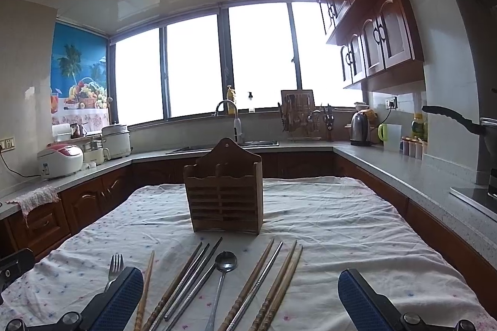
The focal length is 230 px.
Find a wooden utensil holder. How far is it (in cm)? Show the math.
Location: (224, 199)
Edge pixels: (221, 139), (224, 231)
Size in the image = √((224 - 221)² + (231 - 139)²) = 92 px
Real size ≈ 19.4 cm
Depth = focal length × real size / size in the image = 230 × 19.4 / 92 = 48.5 cm
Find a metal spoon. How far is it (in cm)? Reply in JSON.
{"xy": [219, 293], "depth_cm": 29.5}
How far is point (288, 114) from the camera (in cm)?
169.2
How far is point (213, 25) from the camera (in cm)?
184.1
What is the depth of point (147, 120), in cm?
224.7
